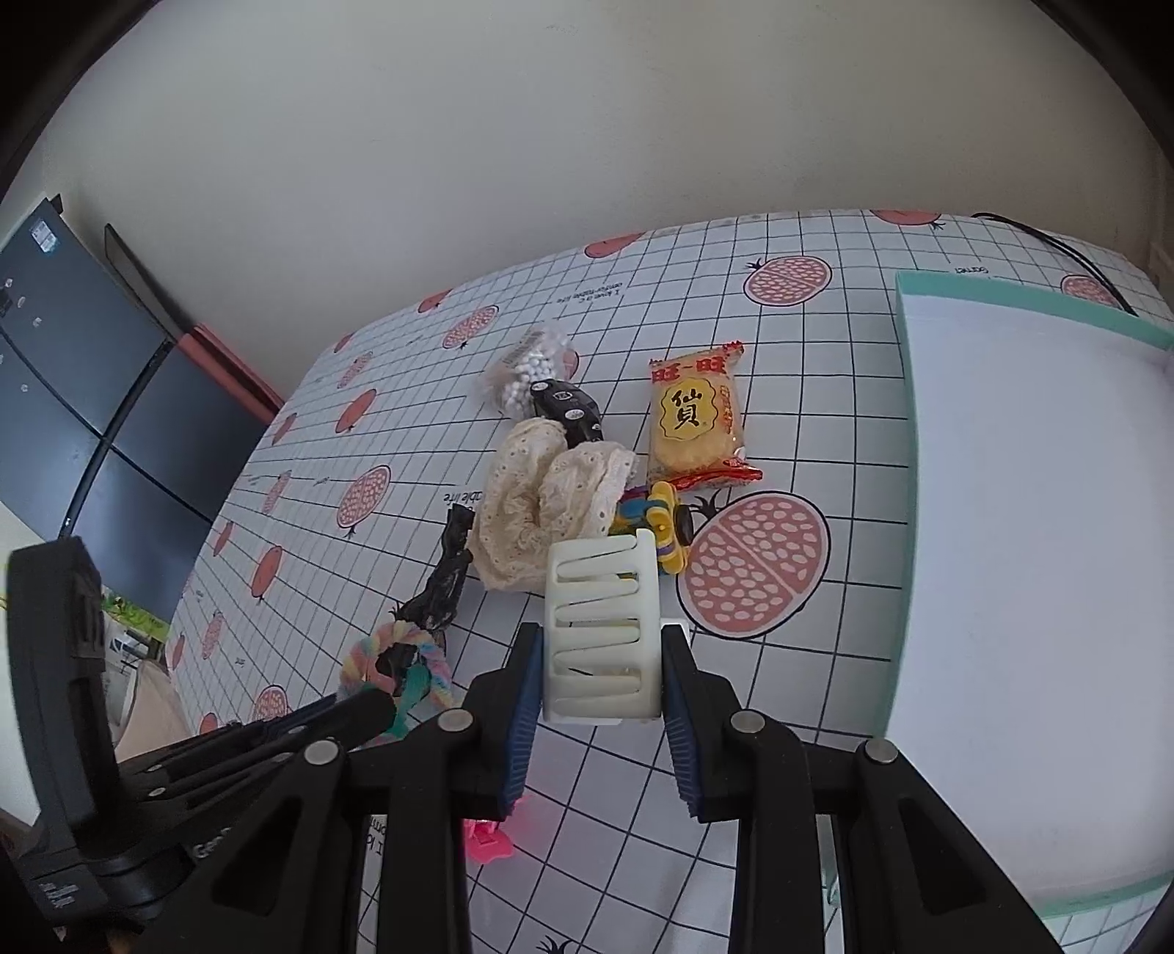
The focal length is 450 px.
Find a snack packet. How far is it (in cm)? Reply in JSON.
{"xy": [695, 445], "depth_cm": 19.4}
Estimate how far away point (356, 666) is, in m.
0.189
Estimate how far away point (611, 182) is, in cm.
41.2
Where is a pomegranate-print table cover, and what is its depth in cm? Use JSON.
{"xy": [332, 518], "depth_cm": 36.9}
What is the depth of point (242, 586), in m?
0.414
